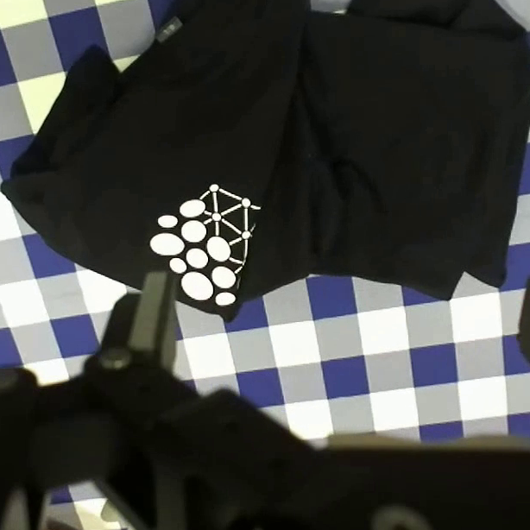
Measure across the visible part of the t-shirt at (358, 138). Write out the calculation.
Real size ≈ 37.2 cm
Endpoints: (69, 70), (519, 177)
Apparent size = √((519 − 69)² + (177 − 70)²) = 463 px
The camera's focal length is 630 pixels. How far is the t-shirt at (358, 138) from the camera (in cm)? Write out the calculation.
Distance from the camera = focal length × real size / apparent size = 630 × 37.2 / 463 = 50.6 cm
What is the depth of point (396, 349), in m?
0.589
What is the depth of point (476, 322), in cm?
57.5
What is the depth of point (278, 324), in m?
0.588
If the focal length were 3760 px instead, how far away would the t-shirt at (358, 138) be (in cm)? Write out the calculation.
Distance from the camera = focal length × real size / apparent size = 3760 × 37.2 / 463 = 302.1 cm
